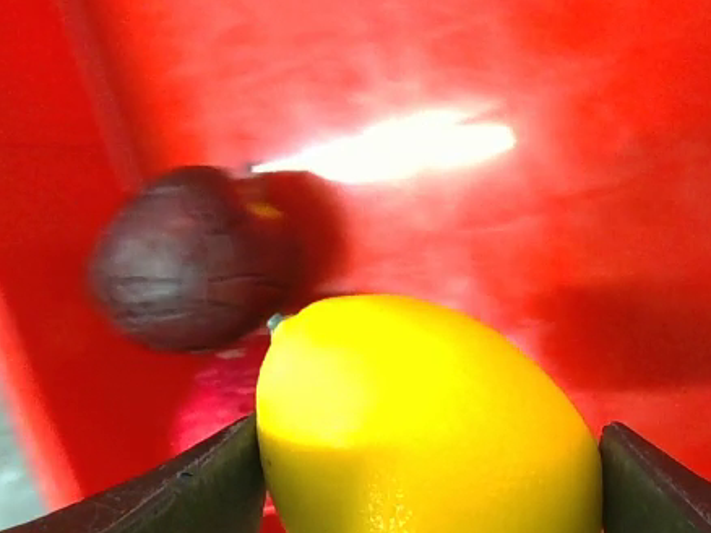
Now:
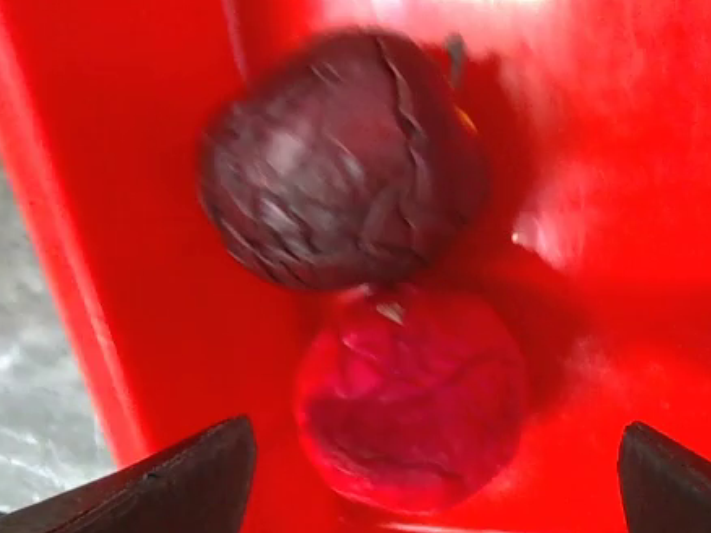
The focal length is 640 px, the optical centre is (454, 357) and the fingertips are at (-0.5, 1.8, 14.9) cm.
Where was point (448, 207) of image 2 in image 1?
[250, 268]
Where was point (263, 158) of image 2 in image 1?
[114, 257]
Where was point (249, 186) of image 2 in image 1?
[106, 277]
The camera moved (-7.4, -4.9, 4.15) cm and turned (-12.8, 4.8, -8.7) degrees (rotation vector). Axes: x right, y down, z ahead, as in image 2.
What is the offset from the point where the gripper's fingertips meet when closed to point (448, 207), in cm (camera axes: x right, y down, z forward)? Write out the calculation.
Same point in image 1: (250, 268)
Lens distortion: small
With the camera's turn undone = (250, 268) rotated by (12.8, -4.8, 8.7) degrees = (203, 72)
Parallax in x = 203 - 448 = -245 px
Pixels from centre = 203 - 454 = -251 px
Depth = (focal length * move right - pixels from centre * move ahead) / parallax = (640 * (-7.4) - (-251) * 4.15) / (-245) = (-4736 - (-1041.65)) / (-245) = -3694.35 / (-245) = 15.1 cm
Right of the camera = (x - centre x) * depth / focal length = (448 - 454) * 15.1 / 640 = -0.1 cm
Down from the camera = (y - centre y) * depth / focal length = (207 - 357) * 15.1 / 640 = -3.5 cm
Offset = (right, down, depth) - fingertips = (-0.1, -3.5, 15.1) - (-0.5, 1.8, 14.9) = (0.4, -5.3, 0.2) cm
Between the fingers? no
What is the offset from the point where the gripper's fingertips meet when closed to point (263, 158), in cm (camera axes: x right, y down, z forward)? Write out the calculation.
Same point in image 1: (114, 257)
Lens distortion: small
With the camera's turn undone = (114, 257) rotated by (12.8, -4.8, 8.7) degrees = (46, 30)
Parallax in x = 46 - 263 = -217 px
Pixels from centre = 46 - 454 = -408 px
Depth = (focal length * move right - pixels from centre * move ahead) / parallax = (640 * (-7.4) - (-408) * 4.15) / (-217) = (-4736 - (-1693.2)) / (-217) = -3042.8 / (-217) = 14.0 cm
Right of the camera = (x - centre x) * depth / focal length = (263 - 454) * 14.0 / 640 = -4.2 cm
Down from the camera = (y - centre y) * depth / focal length = (158 - 357) * 14.0 / 640 = -4.4 cm
Offset = (right, down, depth) - fingertips = (-4.2, -4.4, 14.0) - (-0.5, 1.8, 14.9) = (-3.7, -6.2, -0.9) cm
Between the fingers? no
